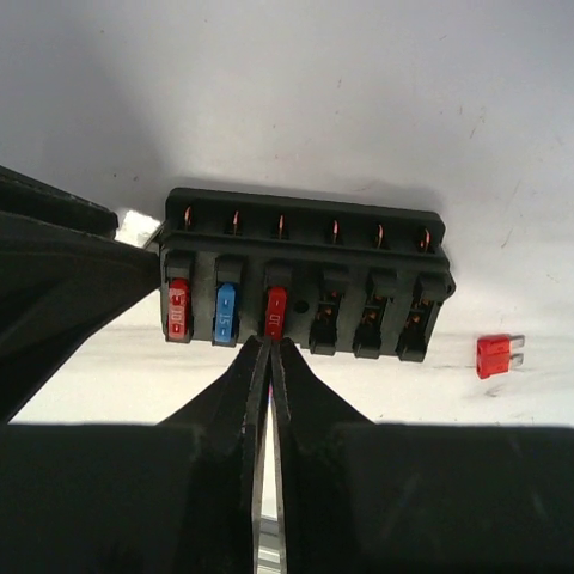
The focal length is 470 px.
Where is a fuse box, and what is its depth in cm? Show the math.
Pixel: (331, 275)
Edge pixels: (160, 263), (454, 288)
Size in the image = √((454 - 160)² + (288 - 263)²) = 295 px
True size ≈ 8.8 cm
Depth = focal length · true size / size in the image = 470 · 8.8 / 295 = 14.0 cm
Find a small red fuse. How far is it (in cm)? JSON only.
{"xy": [496, 358], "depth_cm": 18.9}
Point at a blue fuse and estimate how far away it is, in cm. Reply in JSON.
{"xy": [225, 295], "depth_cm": 13.5}
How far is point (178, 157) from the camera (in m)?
0.144
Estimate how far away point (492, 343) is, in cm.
18.7
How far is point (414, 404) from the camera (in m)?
0.210
